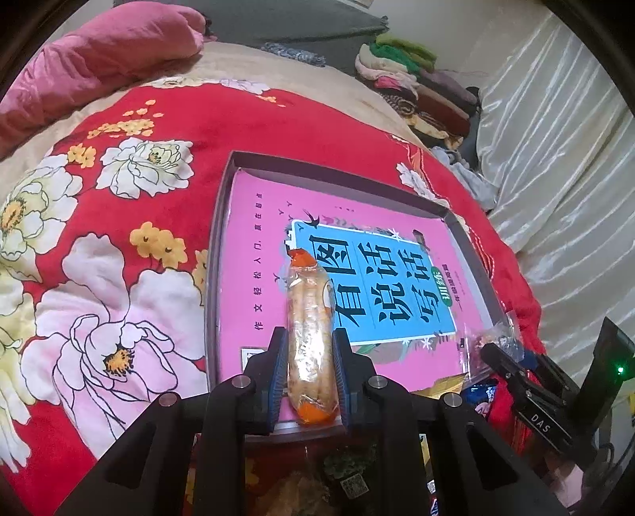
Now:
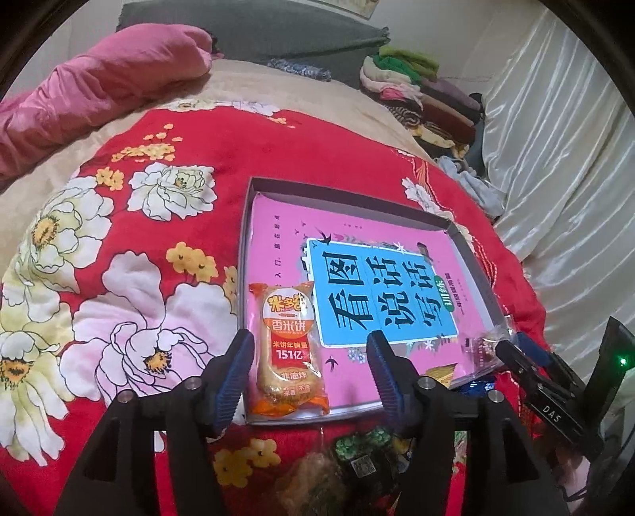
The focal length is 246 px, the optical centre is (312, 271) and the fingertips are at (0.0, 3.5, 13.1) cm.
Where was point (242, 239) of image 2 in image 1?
[217, 219]
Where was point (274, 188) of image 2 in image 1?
[257, 164]
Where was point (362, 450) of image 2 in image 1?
[354, 468]
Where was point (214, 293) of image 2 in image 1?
[182, 281]
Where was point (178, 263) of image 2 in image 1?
[143, 246]
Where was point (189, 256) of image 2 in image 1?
[155, 238]
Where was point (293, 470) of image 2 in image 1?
[274, 492]
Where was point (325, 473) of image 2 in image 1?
[311, 497]
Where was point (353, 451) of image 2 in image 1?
[343, 469]
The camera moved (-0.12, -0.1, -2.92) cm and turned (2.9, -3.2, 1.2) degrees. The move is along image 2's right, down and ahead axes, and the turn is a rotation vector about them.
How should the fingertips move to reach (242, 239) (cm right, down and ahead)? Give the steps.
Match in image 1: (217, 219)
Lens distortion: too large to triangulate
Estimated depth ≈ 18.7 cm
Right of the camera ≈ -5.5 cm
Down from the camera ≈ -2.5 cm
From the fingertips = (right, down, depth) - fingertips = (-5.5, -2.5, 18.7) - (0.0, 3.5, 13.1) = (-5.5, -6.0, 5.6) cm
Between the fingers? no
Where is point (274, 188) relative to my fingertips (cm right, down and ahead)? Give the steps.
Match in image 1: (257, 164)
Lens distortion: small
With the camera's turn undone = (257, 164) rotated by (-2.9, 3.2, -1.2) degrees = (270, 181)
Parallax in y = 181 - 188 = -7 px, too small to triangulate
Estimated depth ≈ 25.4 cm
Right of the camera ≈ -4.2 cm
Down from the camera ≈ -9.1 cm
From the fingertips = (right, down, depth) - fingertips = (-4.2, -9.1, 25.4) - (0.0, 3.5, 13.1) = (-4.2, -12.6, 12.3) cm
Between the fingers? no
